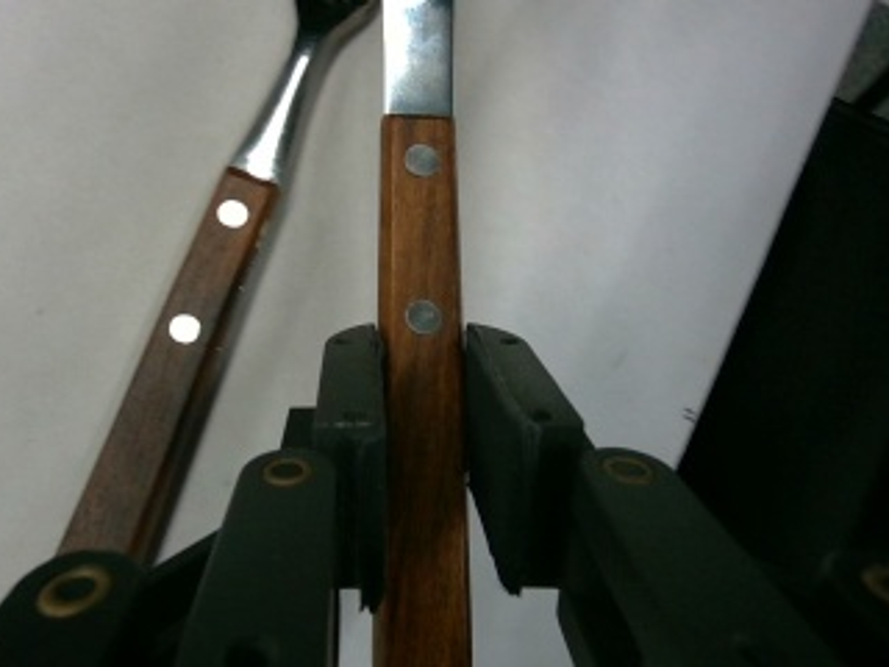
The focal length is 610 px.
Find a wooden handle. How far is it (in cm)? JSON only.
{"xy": [137, 479], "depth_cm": 12.1}
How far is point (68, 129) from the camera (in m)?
0.140
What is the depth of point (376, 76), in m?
0.148
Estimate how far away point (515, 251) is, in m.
0.143
